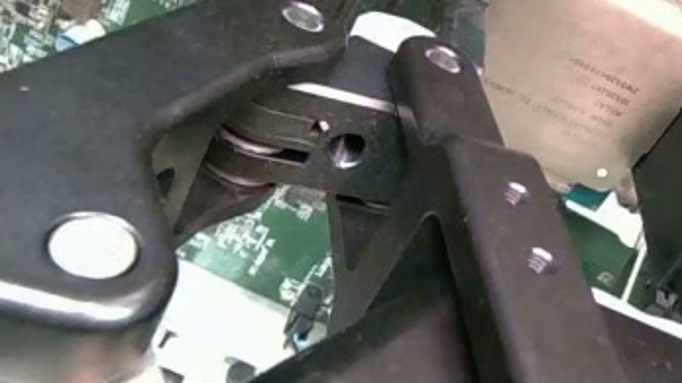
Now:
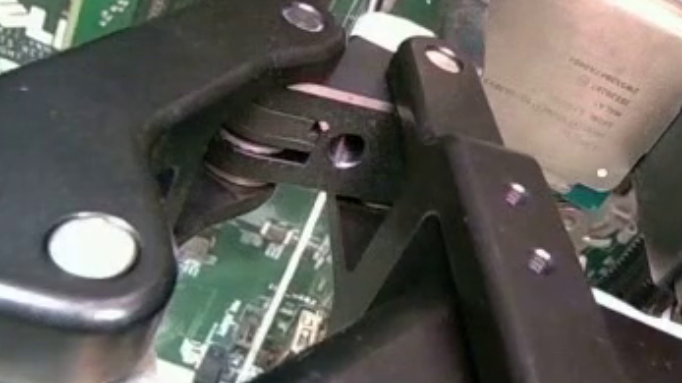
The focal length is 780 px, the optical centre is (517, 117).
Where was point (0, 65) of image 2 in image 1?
hidden
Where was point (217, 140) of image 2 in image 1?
on the gripper
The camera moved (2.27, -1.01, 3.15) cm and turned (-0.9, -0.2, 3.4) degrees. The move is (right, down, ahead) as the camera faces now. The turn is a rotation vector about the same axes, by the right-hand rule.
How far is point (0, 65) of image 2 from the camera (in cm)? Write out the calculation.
Same point in image 1: hidden, so can't triangulate
Depth by eye: about 16.4 cm
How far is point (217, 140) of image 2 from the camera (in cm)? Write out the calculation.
Same point in image 1: it moves with the camera, so can't triangulate
Depth by eye: about 9.9 cm
